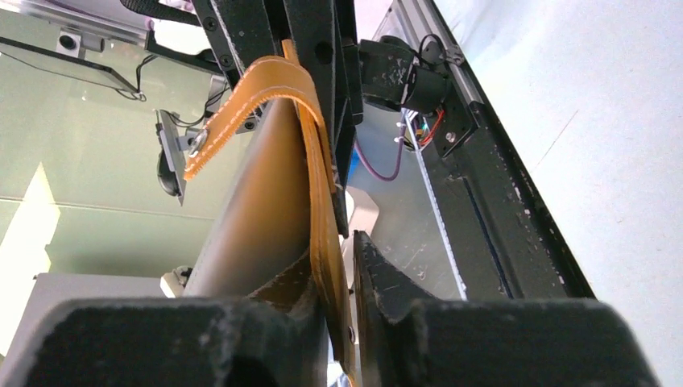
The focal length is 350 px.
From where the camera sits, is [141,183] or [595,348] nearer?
[595,348]

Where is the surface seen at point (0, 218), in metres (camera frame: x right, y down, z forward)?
(-1.419, 0.099, 1.418)

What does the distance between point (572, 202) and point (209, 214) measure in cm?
158.8

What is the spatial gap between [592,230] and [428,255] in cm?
22.3

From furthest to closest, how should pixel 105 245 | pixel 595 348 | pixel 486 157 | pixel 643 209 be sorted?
pixel 105 245, pixel 486 157, pixel 643 209, pixel 595 348

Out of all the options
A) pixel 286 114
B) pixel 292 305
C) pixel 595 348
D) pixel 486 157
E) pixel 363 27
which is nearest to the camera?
pixel 595 348

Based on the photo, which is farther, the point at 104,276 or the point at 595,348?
the point at 104,276

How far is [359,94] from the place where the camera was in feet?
0.66

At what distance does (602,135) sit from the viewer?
1.023ft

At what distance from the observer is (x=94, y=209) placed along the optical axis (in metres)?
1.49

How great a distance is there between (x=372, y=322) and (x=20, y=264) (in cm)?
216.9

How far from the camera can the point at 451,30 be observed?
0.53 meters

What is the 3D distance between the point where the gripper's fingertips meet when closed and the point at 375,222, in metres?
0.50

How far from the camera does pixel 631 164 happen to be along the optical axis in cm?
28.9

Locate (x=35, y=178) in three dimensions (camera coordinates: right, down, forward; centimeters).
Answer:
(-119.4, -6.3, 132.4)

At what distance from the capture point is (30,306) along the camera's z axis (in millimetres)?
1562

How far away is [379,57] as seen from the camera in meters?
0.44

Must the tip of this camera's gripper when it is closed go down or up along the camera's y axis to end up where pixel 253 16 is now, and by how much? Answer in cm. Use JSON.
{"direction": "up", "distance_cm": 9.0}

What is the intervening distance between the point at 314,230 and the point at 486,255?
0.36 m

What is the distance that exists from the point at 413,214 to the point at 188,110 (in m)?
0.64

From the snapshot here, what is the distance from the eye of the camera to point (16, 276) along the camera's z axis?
1646mm

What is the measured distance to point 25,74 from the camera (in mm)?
1076

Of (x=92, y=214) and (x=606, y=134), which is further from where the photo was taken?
(x=92, y=214)

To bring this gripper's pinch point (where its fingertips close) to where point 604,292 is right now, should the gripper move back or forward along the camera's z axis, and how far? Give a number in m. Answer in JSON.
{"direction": "forward", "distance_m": 0.143}

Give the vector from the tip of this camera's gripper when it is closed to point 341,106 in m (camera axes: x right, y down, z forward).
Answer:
(-0.001, -0.064, 0.034)

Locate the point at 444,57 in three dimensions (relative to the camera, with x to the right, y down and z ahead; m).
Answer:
(0.149, -0.204, 0.514)

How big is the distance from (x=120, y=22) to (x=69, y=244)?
1.37 m
